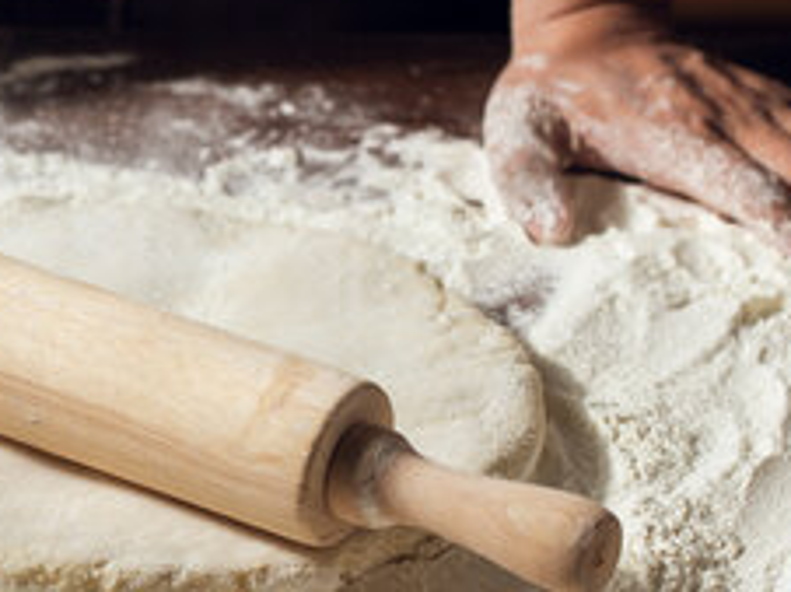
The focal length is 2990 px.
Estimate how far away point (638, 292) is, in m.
1.141
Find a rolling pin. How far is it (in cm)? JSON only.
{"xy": [47, 359], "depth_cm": 99.0}
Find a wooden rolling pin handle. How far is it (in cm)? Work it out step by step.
Position in the image: (474, 513)
Edge pixels: (330, 464), (614, 558)
Span in the image = sqrt((614 - 330)^2 + (558 - 464)^2) = 299 px
Physical span: about 9.2 cm
Depth = focal length * physical span / span in the image = 2990 * 9.2 / 299 = 92.0 cm
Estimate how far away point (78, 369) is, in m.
0.984
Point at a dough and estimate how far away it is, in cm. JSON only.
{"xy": [113, 523], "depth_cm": 98.5}
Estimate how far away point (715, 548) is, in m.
0.995
